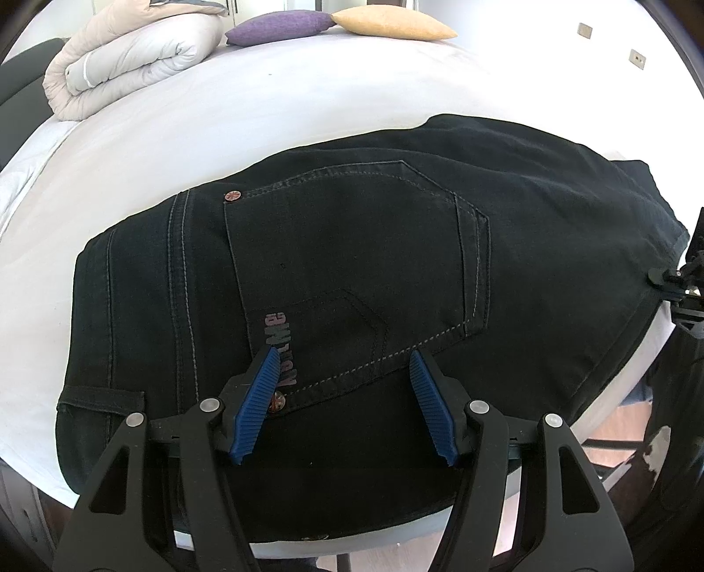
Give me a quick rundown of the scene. A dark denim garment is laid out folded on a white surface, with a gripper with blue pads in front of it. Behind it are a purple cushion, a yellow cushion and a rolled-up quilt. The wall at the back right is white, with two small plates on it.
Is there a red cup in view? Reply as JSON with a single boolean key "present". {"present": false}
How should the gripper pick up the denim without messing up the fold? Pinch all the folded layers together at an edge and lift slowly so they don't slide apart.
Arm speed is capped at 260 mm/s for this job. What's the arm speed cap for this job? The arm speed is capped at 260 mm/s.
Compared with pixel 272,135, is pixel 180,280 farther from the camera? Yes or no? No.
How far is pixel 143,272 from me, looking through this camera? The distance from the camera to pixel 143,272 is 5.0 inches.
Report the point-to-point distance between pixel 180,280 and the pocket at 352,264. The actual distance between pixel 180,280 and the pocket at 352,264 is close to 3.6 inches.
